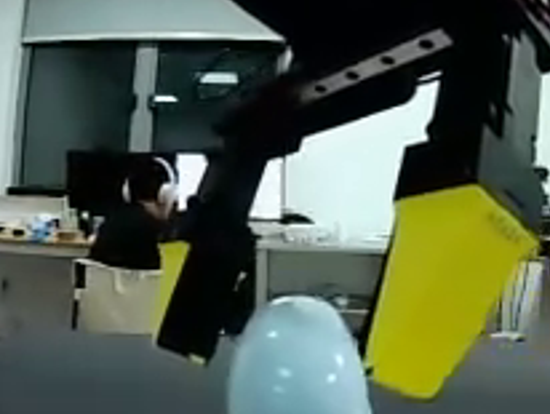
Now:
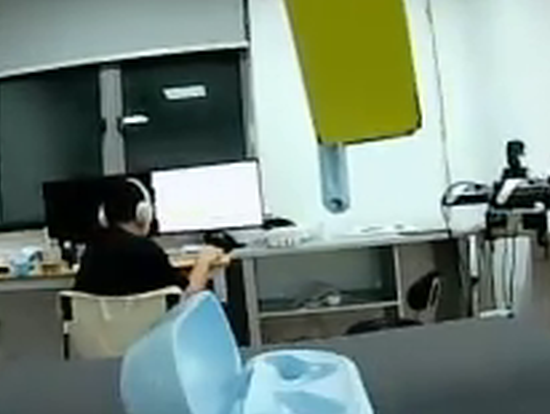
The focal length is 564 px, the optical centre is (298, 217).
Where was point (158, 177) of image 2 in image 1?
[184, 159]
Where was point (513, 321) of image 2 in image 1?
[520, 345]
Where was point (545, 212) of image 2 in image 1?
out of view
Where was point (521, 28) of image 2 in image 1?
out of view
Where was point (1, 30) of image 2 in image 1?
out of view
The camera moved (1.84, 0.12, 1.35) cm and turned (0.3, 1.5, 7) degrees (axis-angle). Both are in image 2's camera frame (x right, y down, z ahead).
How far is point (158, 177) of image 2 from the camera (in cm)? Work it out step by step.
In image 1: (184, 159)
Lens distortion: small
Corrected for the turn = (184, 159) rotated by (-0.3, -1.5, -7) degrees = (163, 177)
Shift in x = 163 − 158 = 5 px, too small to triangulate
Depth by eye ≈ 277.6 cm
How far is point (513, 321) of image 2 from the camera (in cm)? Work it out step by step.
In image 1: (520, 345)
Lens distortion: too large to triangulate
Depth by eye ≈ 67.7 cm
